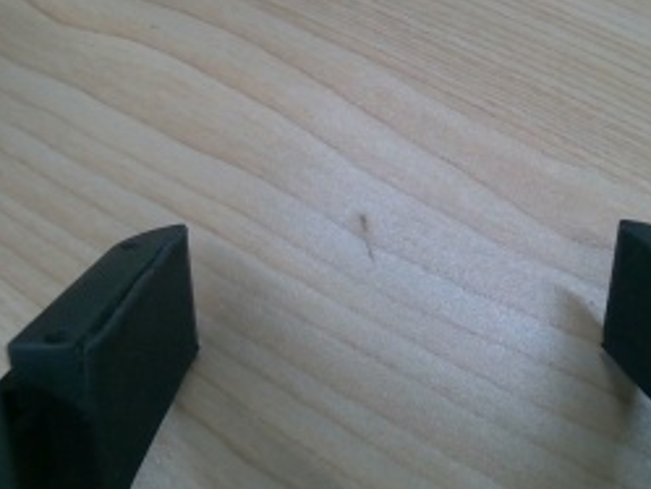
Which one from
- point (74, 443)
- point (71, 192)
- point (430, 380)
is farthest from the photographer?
point (71, 192)

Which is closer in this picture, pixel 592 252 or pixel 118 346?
pixel 118 346

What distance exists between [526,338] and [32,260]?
3.80 inches

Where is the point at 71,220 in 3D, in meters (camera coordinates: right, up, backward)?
(-0.052, 0.005, -0.119)

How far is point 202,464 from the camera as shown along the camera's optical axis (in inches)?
3.79

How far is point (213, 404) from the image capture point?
101 millimetres

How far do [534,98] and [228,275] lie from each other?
8.1 centimetres

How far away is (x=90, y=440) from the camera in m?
0.06

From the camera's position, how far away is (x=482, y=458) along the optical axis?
0.10m

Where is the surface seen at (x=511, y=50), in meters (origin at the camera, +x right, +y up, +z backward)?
(0.046, 0.048, -0.136)

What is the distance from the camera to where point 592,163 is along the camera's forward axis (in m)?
0.12

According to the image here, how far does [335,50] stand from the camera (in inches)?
5.44

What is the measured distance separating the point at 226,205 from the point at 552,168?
0.231ft

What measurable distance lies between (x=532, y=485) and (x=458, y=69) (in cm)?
9.1

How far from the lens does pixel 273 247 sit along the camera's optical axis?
115 millimetres

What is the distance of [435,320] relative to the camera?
0.11 meters

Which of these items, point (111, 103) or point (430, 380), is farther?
point (111, 103)

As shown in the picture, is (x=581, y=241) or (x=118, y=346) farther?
(x=581, y=241)

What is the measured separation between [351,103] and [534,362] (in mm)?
69

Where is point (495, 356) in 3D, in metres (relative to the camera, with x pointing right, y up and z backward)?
(0.031, -0.020, -0.103)

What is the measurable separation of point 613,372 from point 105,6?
0.481 feet

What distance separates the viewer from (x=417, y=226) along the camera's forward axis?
0.12 m

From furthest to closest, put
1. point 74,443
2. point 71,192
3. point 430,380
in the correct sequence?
point 71,192, point 430,380, point 74,443
